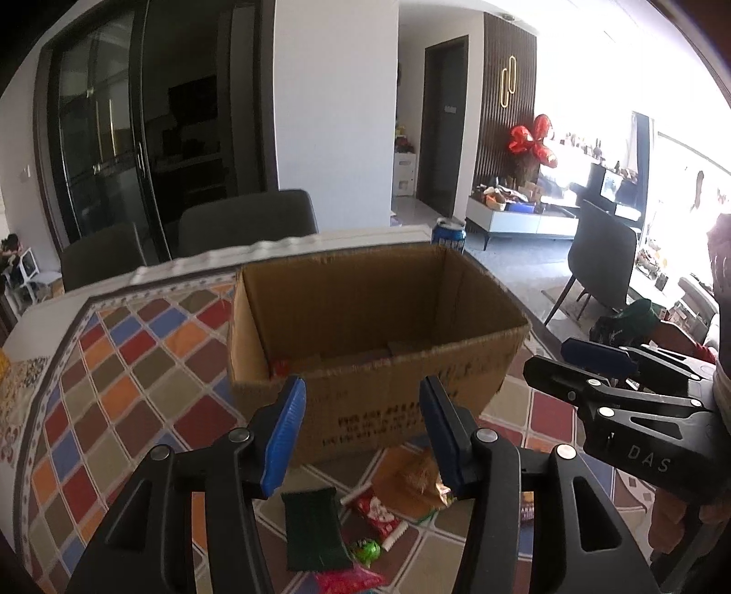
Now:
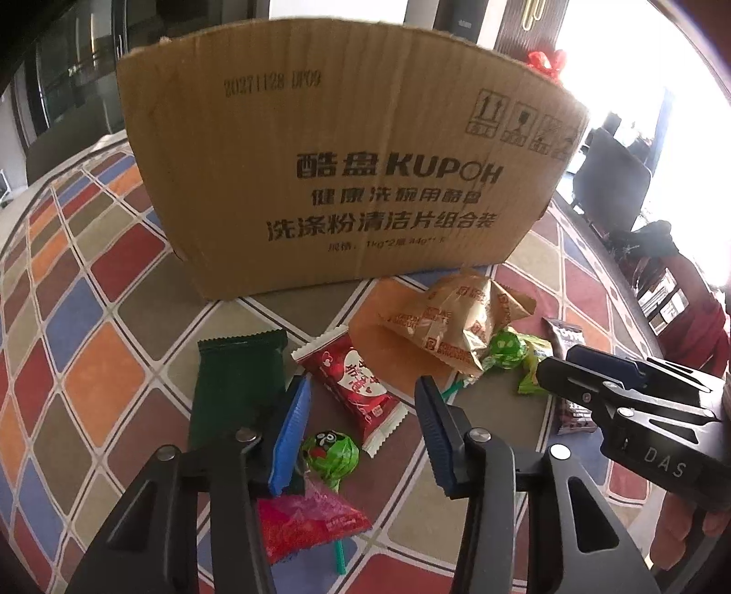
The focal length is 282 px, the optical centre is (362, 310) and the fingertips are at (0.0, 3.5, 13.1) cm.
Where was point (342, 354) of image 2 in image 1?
[368, 499]
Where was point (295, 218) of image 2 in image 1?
[338, 437]
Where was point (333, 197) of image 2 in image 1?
[358, 428]
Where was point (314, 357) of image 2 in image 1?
[353, 502]
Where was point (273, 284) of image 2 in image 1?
[324, 457]
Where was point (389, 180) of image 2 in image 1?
[388, 416]
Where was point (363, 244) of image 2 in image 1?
[377, 437]
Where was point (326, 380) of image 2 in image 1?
[361, 513]
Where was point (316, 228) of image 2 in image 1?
[349, 438]
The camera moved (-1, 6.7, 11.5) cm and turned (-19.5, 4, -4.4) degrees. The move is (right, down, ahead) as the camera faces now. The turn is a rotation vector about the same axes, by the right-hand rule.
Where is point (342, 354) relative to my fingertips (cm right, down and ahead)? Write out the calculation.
Match in image 1: (368, 499)
Lens distortion: too large to triangulate
Estimated depth ≈ 13.7 cm
Right of the camera = (x - centre x) · depth / focal length = (342 - 362) · 13.7 / 282 = -1.0 cm
Down from the camera = (y - centre y) · depth / focal length = (354 - 310) · 13.7 / 282 = 2.1 cm
Offset = (right, down, depth) - fingertips = (-1.0, 2.1, 13.7) - (0.0, 3.5, 13.1) = (-1.0, -1.4, 0.6) cm
Is that point where the fingertips would close? maybe
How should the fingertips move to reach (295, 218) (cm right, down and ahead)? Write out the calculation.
Match in image 1: (338, 437)
Lens distortion: too large to triangulate
Estimated depth ≈ 12.1 cm
Right of the camera ≈ -3.0 cm
Down from the camera ≈ -4.2 cm
Offset = (right, down, depth) - fingertips = (-3.0, -4.2, 12.1) - (0.0, 3.5, 13.1) = (-3.0, -7.7, -1.0) cm
Is that point where the fingertips would close? no
